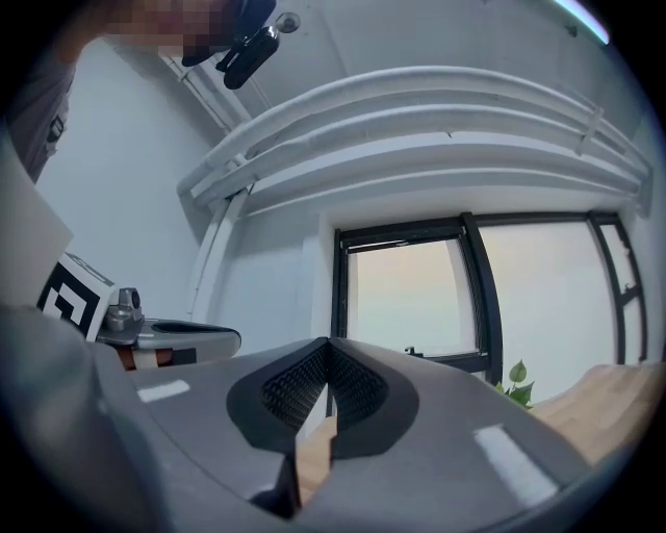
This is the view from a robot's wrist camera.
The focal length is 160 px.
I need to know which of point (327, 182) and point (325, 307) is farther from the camera. Format: JSON
=> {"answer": "point (327, 182)"}
Estimate how far from the lens point (421, 254) is. I need it in cm. Format: JSON
=> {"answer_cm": 91.5}
When you look at this photo, can you tell me which of the two, point (244, 231) or point (466, 251), is positioned farther away from the camera that took it? Format: JSON
=> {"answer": "point (244, 231)"}
How much distance lies between point (244, 231) and point (450, 155), point to point in cm? Format: JSON
=> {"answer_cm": 152.2}
